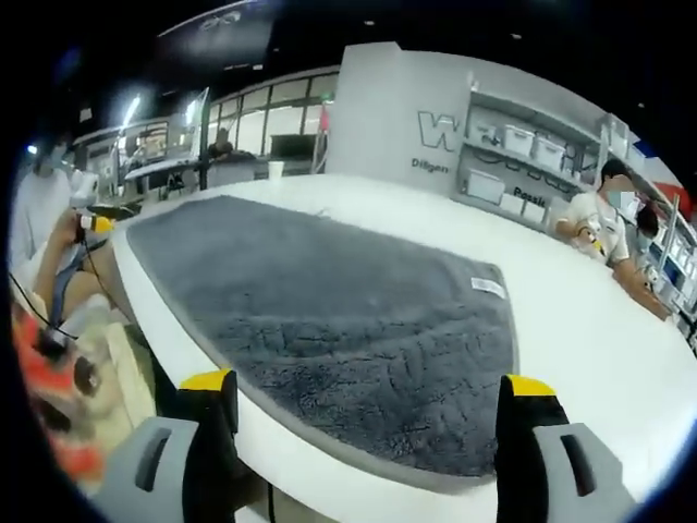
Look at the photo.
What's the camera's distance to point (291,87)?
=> It's about 310 centimetres away.
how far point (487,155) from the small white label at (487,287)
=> Approximately 261 centimetres.
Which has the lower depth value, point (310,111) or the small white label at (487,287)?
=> The small white label at (487,287) is closest.
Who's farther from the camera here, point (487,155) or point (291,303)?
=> The farther one is point (487,155).
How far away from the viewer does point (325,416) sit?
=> I'd estimate 11 centimetres.
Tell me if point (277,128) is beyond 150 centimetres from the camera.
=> yes
